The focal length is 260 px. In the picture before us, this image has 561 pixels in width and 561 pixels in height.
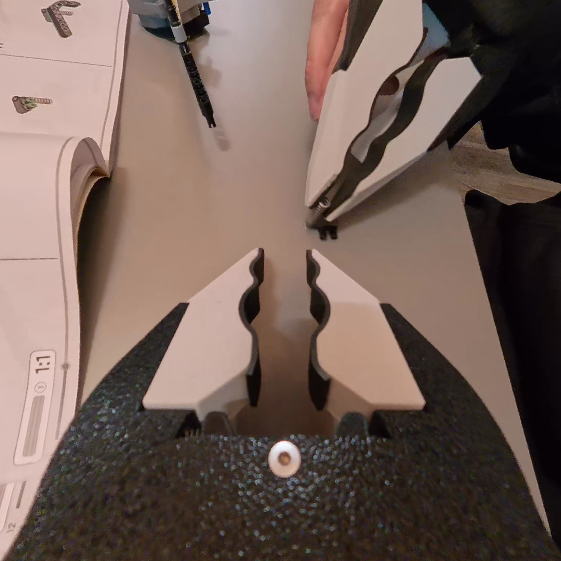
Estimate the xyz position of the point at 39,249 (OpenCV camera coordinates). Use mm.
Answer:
(-112, -14, 125)

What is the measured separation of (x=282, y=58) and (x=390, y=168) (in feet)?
0.60

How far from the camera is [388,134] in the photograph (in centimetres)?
14.3

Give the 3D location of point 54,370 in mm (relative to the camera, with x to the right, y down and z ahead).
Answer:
(-107, 43, 128)

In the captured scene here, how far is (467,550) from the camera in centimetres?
3.9

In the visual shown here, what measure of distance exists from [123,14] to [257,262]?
26.0 centimetres

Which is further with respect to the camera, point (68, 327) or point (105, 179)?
point (105, 179)

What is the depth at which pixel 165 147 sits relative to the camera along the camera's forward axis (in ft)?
0.61

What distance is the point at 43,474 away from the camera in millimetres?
115

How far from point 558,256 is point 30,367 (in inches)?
14.52

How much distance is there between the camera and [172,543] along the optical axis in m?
0.04

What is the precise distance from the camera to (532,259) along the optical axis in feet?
0.74

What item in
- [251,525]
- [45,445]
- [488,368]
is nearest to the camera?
[251,525]

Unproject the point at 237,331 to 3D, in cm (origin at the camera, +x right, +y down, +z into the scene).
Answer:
(-1.3, 1.6, 8.4)

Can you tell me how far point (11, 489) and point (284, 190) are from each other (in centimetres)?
20.5

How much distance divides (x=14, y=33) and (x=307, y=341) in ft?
0.99

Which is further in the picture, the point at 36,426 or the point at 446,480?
the point at 36,426

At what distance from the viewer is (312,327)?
158mm

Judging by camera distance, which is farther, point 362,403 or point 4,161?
point 4,161

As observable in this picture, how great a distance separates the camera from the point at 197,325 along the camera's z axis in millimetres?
86

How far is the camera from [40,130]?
0.550 feet

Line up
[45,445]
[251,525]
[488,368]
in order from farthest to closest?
[488,368], [45,445], [251,525]

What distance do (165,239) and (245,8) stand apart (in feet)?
0.86
